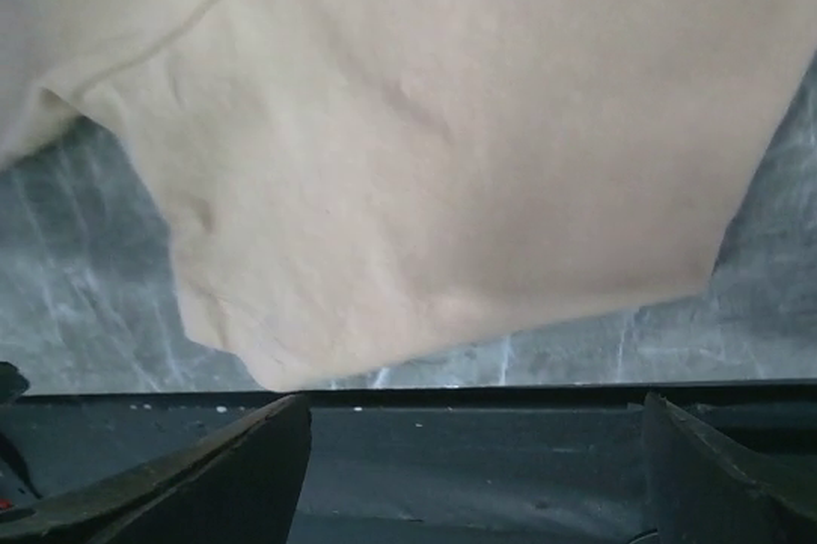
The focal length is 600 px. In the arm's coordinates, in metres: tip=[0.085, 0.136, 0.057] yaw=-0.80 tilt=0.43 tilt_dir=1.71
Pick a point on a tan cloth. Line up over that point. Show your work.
Tan cloth: pixel (394, 169)
Going straight down, the gripper lands at: (530, 317)
Error right in the image: about -0.043 m
Error up in the image: about 0.040 m
Image right, in the arm's axes = (cos(yaw), sin(yaw)) = (cos(-0.80), sin(-0.80)) = (0.697, -0.717)
Image up, in the arm's axes = (-sin(yaw), cos(yaw)) = (0.717, 0.697)
Move = error right * image right + error up * image up = -0.043 * (0.697, -0.717) + 0.040 * (0.717, 0.697) = (-0.001, 0.059) m
New position = tip + move = (0.085, 0.136) + (-0.001, 0.059) = (0.084, 0.195) m
Length of the move = sqrt((-0.001)^2 + 0.059^2) = 0.059 m
Lined up before the move (within 0.02 m)? 0.059 >= 0.02, so no
